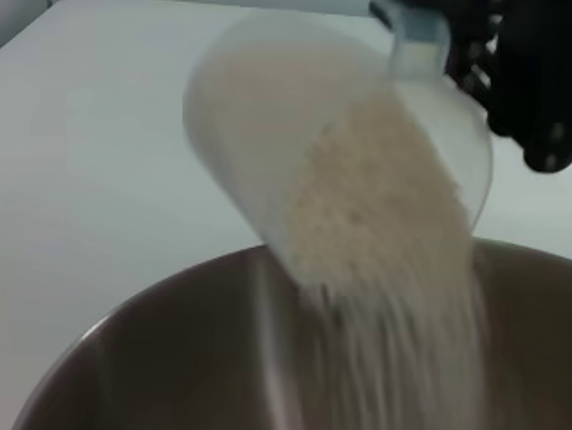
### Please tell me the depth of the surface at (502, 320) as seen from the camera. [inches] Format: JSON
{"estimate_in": 15.0}

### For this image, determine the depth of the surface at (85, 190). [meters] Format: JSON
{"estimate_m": 0.586}

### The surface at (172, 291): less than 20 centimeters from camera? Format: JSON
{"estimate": false}

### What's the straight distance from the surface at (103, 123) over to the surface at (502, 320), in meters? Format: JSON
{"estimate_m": 0.340}

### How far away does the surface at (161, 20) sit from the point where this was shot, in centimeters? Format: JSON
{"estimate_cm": 79.3}

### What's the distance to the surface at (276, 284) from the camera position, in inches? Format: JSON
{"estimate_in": 15.1}

